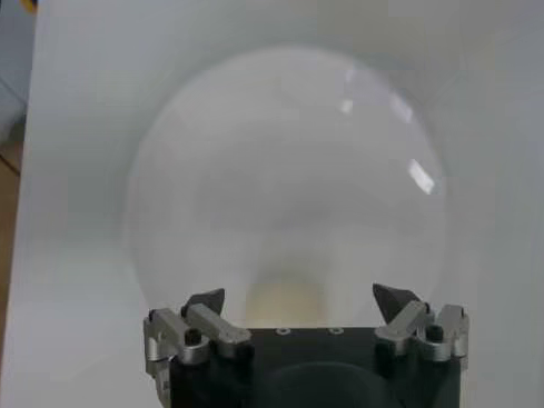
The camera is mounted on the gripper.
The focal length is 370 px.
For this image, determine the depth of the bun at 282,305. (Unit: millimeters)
358mm
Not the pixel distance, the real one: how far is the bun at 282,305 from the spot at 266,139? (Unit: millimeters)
161mm
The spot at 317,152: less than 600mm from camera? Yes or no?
yes
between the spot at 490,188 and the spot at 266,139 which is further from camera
the spot at 490,188
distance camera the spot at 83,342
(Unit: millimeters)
322mm
